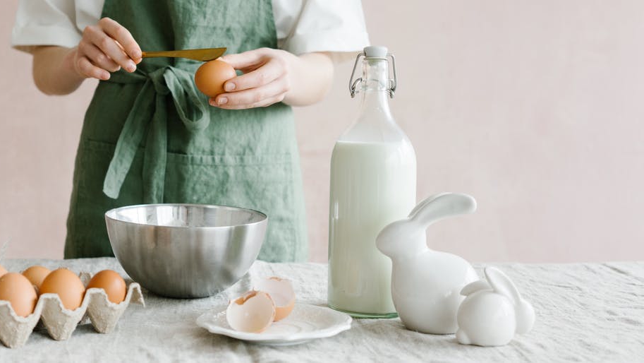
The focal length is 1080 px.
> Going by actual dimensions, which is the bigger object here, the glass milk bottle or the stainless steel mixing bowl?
The glass milk bottle
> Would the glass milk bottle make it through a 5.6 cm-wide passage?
No
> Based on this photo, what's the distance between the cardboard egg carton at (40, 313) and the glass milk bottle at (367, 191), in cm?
Approximately 37.4 cm
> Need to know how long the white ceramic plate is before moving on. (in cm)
Approximately 15.6 cm
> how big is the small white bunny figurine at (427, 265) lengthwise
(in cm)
Approximately 13.9 cm
